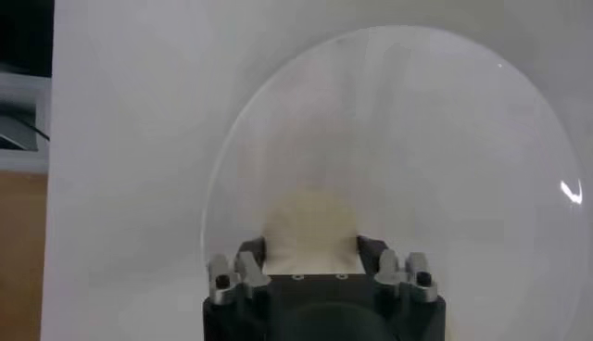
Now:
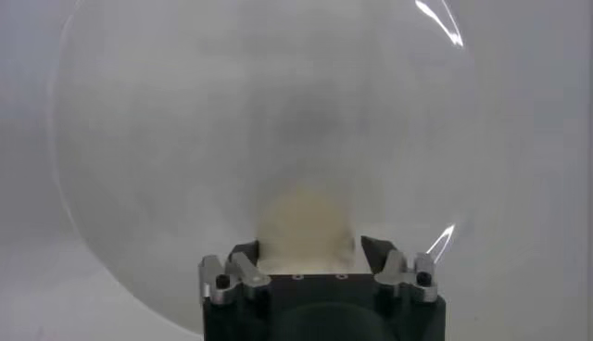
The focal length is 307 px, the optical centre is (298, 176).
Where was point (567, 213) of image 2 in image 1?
out of view
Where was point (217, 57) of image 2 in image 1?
[342, 158]
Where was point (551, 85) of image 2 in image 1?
out of view
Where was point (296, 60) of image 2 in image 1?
[411, 164]
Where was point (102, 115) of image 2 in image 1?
[241, 205]
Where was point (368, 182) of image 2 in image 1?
[465, 281]
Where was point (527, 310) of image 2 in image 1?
out of view
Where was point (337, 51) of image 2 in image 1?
[448, 157]
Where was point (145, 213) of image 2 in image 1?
hidden
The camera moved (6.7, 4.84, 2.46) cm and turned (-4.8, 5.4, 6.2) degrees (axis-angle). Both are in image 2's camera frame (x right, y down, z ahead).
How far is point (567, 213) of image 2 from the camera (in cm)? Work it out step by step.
Same point in image 1: out of view, so can't triangulate
Depth by eye ≈ 32.2 cm
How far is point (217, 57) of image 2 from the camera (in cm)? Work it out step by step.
Same point in image 1: (342, 158)
Lens distortion: small
With the camera's turn undone = (342, 158) rotated by (4.8, -5.4, -6.2) degrees = (309, 129)
Disparity in x = 309 - 217 = 92 px
Pixels from centre = 309 - 298 = 11 px
Depth = (focal length * move right - pixels from centre * move ahead) / disparity = (307 * 6.7 - 11 * 2.46) / 92 = (2056.9 - 27.06) / 92 = 2029.84 / 92 = 22.1 cm
